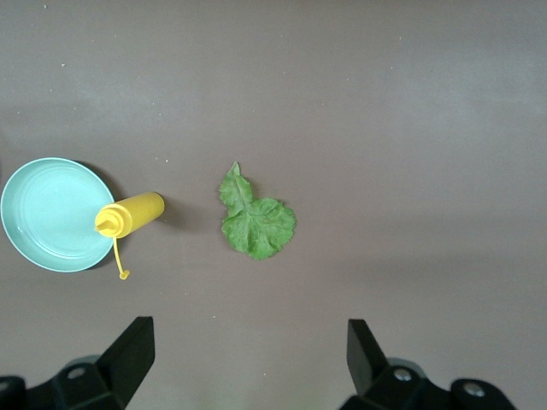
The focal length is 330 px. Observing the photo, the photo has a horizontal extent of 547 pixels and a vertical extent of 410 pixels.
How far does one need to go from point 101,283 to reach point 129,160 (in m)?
0.235

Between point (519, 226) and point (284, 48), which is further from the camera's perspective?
point (519, 226)

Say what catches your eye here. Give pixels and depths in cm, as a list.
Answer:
- mint-green plate (48,213): 57.3 cm
- yellow squeeze bottle (132,213): 44.5 cm
- green lettuce leaf (255,221): 56.7 cm

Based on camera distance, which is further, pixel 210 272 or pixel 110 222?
pixel 210 272

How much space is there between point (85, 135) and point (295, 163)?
35.7 cm

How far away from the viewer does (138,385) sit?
130mm

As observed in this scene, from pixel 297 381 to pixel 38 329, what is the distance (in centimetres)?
50.1

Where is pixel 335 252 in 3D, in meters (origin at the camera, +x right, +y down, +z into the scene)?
(0.106, 0.081, 0.586)

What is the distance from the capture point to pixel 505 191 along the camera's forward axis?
0.562 metres

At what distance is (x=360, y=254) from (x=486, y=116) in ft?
1.018

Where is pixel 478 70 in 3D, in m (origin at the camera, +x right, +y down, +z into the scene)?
(0.326, -0.220, 0.528)

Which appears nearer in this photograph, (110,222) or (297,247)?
(110,222)

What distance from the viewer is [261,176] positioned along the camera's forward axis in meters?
0.564

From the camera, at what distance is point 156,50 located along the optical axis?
1.735 feet

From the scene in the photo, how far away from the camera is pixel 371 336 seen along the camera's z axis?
0.131m

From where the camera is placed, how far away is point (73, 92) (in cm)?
54.3

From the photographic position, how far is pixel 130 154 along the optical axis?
22.01 inches

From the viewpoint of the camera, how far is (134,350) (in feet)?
0.423
